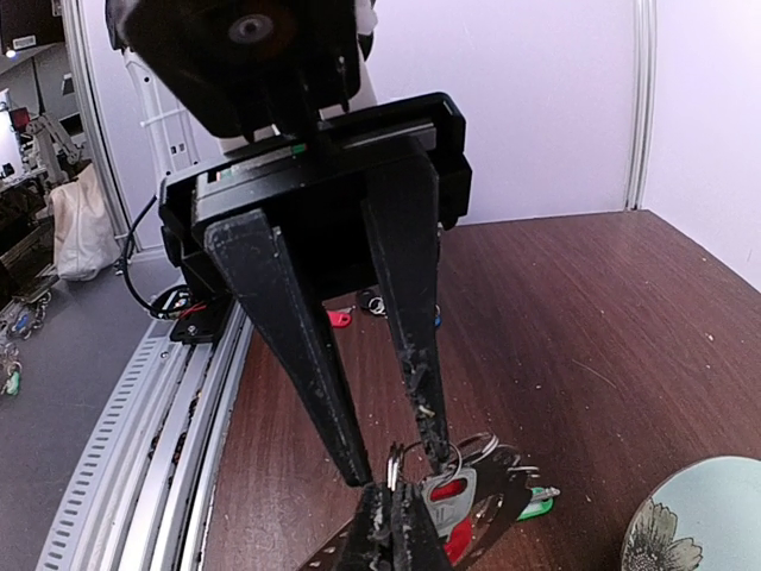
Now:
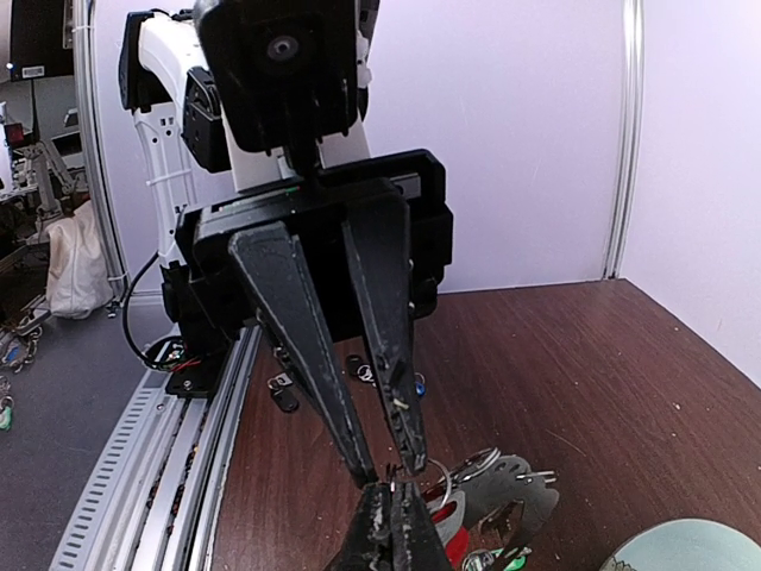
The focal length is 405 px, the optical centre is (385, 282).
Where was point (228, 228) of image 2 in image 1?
moved
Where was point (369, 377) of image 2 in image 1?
[381, 310]
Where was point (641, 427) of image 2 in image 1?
[673, 358]
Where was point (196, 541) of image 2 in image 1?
[199, 492]
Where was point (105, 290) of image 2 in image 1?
[111, 249]
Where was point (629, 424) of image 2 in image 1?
[660, 354]
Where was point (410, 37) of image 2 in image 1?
out of view
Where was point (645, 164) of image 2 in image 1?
[662, 90]
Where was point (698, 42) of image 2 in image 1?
out of view
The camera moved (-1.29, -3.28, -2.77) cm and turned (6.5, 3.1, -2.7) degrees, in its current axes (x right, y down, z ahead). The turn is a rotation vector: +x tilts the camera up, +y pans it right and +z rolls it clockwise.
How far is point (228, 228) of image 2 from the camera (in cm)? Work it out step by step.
Same point in image 1: it moved, so can't triangulate
Estimated depth ≈ 12.0 cm
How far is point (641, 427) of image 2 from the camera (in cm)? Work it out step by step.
Same point in image 1: (673, 358)
Lens distortion: too large to triangulate
Estimated depth ≈ 37.8 cm
